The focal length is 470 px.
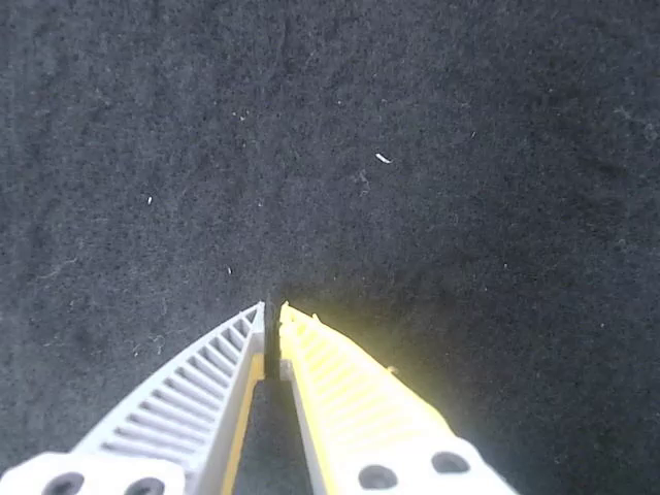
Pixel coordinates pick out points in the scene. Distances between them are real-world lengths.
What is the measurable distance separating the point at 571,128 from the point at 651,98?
0.026 meters

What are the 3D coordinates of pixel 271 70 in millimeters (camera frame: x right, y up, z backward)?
(-14, 51, -140)

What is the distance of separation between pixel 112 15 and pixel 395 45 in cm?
8.5

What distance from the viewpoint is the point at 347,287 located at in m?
0.137

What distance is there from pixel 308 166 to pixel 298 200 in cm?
1.1

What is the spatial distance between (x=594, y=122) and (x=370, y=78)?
0.221 ft

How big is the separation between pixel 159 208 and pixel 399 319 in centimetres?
7.7

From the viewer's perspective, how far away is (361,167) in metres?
0.139

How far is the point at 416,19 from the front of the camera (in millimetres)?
142

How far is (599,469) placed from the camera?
5.22 inches

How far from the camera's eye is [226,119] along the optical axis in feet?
0.457

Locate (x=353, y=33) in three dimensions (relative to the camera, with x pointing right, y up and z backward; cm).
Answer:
(1.0, 6.2, -14.1)

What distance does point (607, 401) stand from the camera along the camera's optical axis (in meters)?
0.134

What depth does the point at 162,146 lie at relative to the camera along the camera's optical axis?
0.454 ft

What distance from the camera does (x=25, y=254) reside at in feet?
0.443

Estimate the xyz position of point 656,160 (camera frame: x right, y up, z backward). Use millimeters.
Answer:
(100, 24, -138)

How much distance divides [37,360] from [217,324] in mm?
51

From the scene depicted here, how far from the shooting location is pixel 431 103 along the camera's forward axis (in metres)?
0.140
